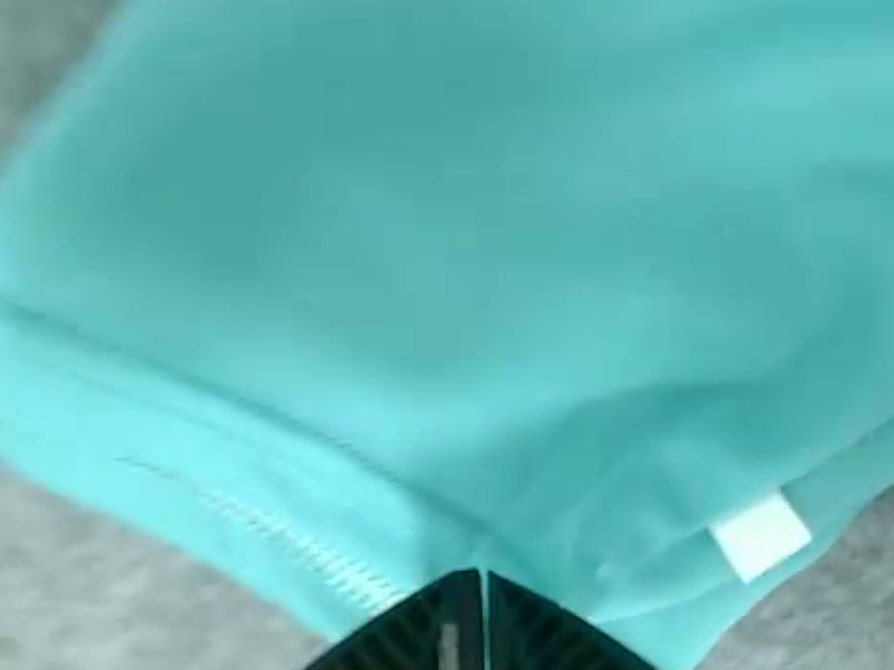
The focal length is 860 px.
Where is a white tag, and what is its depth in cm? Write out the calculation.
Position in the image: (759, 538)
Opposite edges: (726, 556), (796, 512)
Apparent size = √((796 − 726)² + (556 − 512)²) = 83 px
Real size ≈ 1.4 cm
Depth = focal length × real size / apparent size = 860 × 1.4 / 83 = 14.5 cm
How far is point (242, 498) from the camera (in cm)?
15.3
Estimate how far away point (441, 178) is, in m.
0.136
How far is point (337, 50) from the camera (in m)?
0.136
